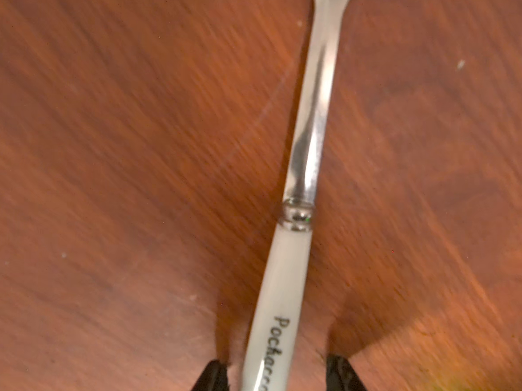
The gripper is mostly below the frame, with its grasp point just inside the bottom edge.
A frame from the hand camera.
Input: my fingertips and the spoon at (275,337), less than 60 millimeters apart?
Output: yes
